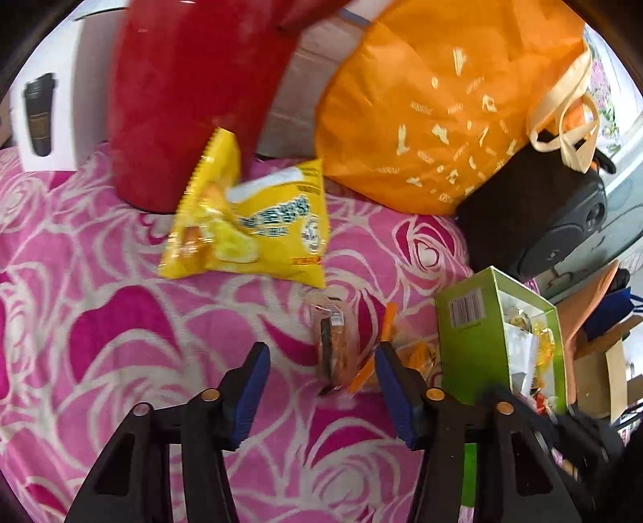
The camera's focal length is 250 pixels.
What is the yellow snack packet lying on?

The yellow snack packet is lying on the pink rose-patterned cloth.

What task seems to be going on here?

Sorting or packing small packaged items

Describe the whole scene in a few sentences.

Two black gripper devices with blue tips reach in over a pink cloth with a rose pattern. A yellow packet, some small wrapped items and an open green box holding more small packets are on the cloth. Behind them are a large red object, an orange bag with cream handles and a black device, with more clutter at the right.

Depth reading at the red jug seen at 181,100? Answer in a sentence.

The scene depth at the red jug seen at 181,100 is 94 millimetres.

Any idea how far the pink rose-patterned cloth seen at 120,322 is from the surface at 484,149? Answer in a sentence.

As the crow flies, the pink rose-patterned cloth seen at 120,322 to the surface at 484,149 is 330 millimetres.

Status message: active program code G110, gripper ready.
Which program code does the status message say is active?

The active program code is G110.

